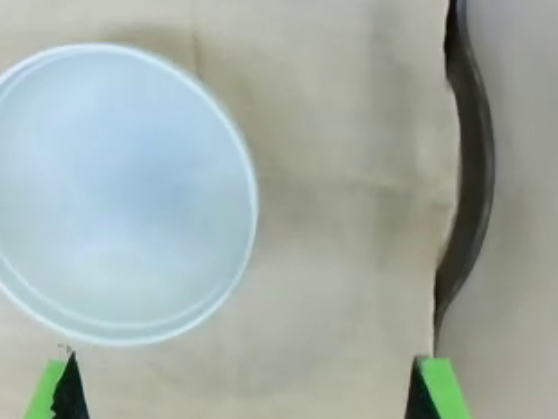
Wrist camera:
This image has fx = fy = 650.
In this photo, of the spot at pixel (323, 279) and the spot at pixel (465, 216), the one closer to the camera is the spot at pixel (465, 216).
In this photo, of the spot at pixel (470, 223) and the spot at pixel (182, 407), the one closer to the camera is the spot at pixel (470, 223).
The spot at pixel (182, 407) lies at a distance from the spot at pixel (557, 223) of about 0.19 meters.
The z-distance from the camera to the spot at pixel (319, 250) is 0.28 meters.
